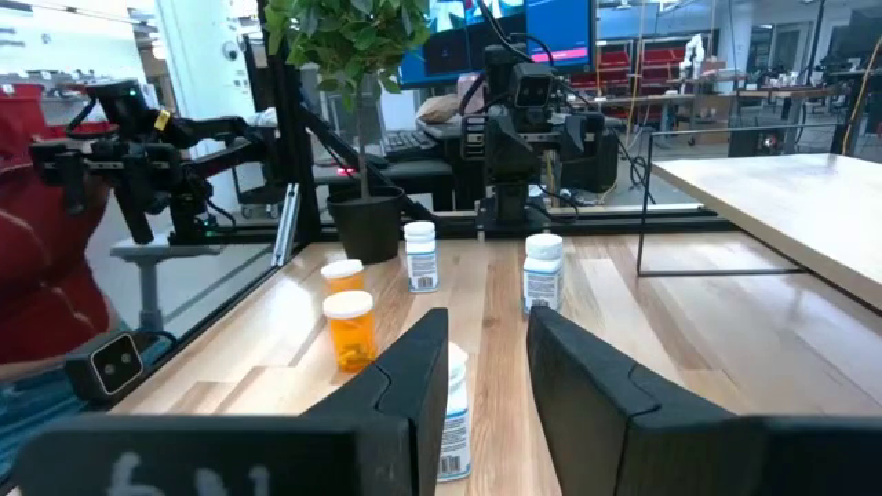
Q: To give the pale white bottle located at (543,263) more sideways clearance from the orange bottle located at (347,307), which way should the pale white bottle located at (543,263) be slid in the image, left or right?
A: right
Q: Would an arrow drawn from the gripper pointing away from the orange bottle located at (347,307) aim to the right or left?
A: right
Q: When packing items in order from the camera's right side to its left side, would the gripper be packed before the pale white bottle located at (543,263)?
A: no
